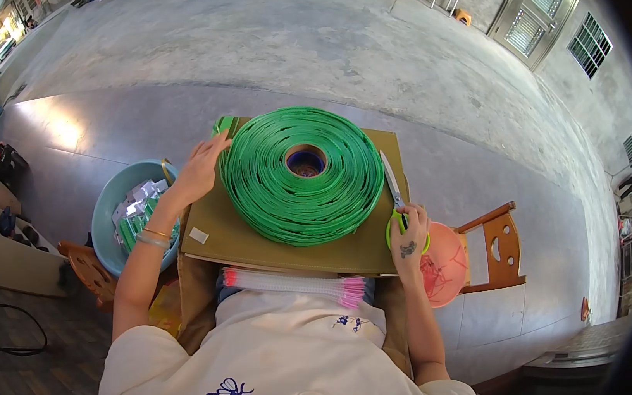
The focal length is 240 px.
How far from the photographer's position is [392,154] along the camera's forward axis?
21.34 inches

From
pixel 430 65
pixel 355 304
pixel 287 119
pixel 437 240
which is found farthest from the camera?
pixel 430 65

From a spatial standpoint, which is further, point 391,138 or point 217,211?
point 391,138

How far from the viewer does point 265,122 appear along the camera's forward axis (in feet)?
1.578

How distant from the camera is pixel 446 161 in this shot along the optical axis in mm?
1201

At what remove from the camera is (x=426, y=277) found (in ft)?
2.163

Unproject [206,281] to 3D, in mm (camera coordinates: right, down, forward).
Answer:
(-229, 181, 445)

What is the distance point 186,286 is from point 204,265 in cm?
11.2

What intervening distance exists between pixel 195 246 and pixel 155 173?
0.390m

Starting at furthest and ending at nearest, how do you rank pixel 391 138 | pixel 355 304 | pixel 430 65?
1. pixel 430 65
2. pixel 391 138
3. pixel 355 304

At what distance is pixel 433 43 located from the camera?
1739 millimetres

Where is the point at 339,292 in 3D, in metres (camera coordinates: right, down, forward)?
(0.043, 0.164, 0.392)

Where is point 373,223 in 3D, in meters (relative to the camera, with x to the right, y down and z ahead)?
(0.113, 0.051, 0.458)

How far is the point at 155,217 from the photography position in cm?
30.7

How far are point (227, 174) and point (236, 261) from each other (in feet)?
0.532

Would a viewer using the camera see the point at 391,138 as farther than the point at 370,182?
Yes

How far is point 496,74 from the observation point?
1.810m

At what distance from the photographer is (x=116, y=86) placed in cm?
116.5

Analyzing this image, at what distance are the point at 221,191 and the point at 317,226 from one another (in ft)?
0.627

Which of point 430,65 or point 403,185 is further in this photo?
point 430,65

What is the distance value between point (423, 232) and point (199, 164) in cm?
40.3

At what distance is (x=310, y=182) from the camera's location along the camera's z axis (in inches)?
16.87

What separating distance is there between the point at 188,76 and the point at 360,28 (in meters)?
1.432
